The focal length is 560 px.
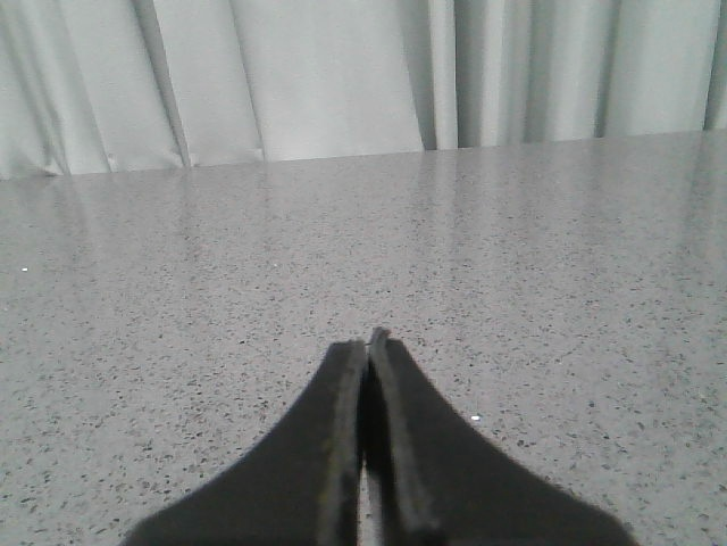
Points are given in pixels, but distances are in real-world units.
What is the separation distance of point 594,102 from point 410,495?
702 mm

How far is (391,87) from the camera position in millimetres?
645

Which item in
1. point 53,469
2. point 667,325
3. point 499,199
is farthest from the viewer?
point 499,199

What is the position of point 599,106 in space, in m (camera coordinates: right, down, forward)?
(0.289, -0.174, 0.691)

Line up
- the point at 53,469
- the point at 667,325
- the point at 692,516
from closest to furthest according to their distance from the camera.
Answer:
the point at 692,516 → the point at 53,469 → the point at 667,325

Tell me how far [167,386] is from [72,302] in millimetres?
134

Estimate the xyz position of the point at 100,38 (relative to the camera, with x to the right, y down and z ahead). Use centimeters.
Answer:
(-27.6, -21.9, 58.8)

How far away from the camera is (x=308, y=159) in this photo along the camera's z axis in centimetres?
67.9

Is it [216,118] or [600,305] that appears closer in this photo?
[600,305]

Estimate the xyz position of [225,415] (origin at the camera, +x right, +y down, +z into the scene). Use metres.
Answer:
(-0.061, 0.074, 0.246)

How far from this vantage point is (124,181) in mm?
633

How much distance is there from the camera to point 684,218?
0.430m

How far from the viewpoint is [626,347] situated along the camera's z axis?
276 millimetres

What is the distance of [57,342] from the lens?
313 mm

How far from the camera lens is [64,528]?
19.5 cm

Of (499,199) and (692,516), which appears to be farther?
(499,199)

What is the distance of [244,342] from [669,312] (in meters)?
0.231

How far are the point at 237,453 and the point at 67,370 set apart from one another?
12.1cm

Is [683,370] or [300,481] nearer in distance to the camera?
[300,481]

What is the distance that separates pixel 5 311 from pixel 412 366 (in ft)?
1.130

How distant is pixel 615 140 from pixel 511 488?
69.0 centimetres

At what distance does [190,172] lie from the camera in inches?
25.76

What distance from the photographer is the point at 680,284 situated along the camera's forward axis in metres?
0.332
